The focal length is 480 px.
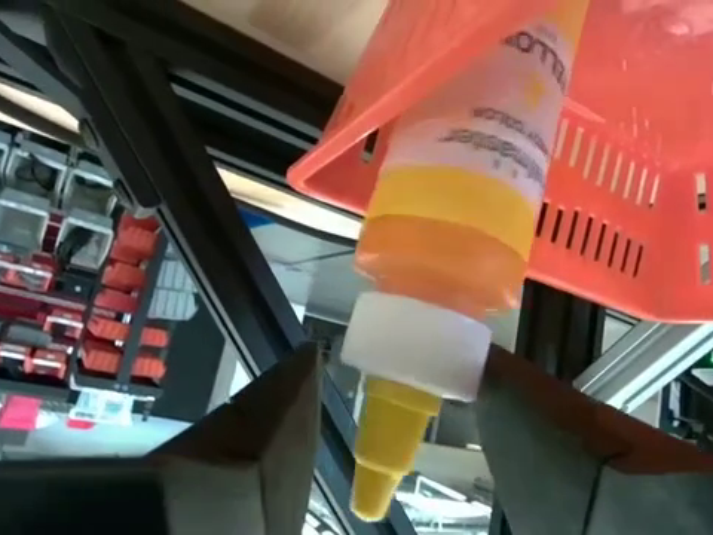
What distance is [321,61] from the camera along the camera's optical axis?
164mm

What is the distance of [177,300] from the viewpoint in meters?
2.198

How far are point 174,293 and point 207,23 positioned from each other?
218.8cm

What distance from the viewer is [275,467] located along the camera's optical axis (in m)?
0.066

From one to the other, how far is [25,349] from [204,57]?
1.699 meters

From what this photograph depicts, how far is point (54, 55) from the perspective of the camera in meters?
0.140

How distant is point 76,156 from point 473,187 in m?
1.711

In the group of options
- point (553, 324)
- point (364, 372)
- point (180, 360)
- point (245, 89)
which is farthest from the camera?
point (180, 360)

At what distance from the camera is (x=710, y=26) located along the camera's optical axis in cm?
11.9

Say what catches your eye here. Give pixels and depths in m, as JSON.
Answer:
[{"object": "yellow squeeze bottle", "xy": [455, 268], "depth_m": 0.094}, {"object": "orange crate", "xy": [700, 165], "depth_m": 0.165}]

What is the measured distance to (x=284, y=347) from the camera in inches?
6.55

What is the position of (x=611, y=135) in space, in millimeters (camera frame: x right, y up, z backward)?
(86, 45, -164)

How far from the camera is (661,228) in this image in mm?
173

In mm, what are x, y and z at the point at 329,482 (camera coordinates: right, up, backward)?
(-10, -77, -172)

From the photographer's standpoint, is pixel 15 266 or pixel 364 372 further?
pixel 15 266

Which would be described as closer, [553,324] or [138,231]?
[553,324]

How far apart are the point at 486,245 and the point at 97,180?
5.650 feet

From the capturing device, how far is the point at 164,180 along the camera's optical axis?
149 mm
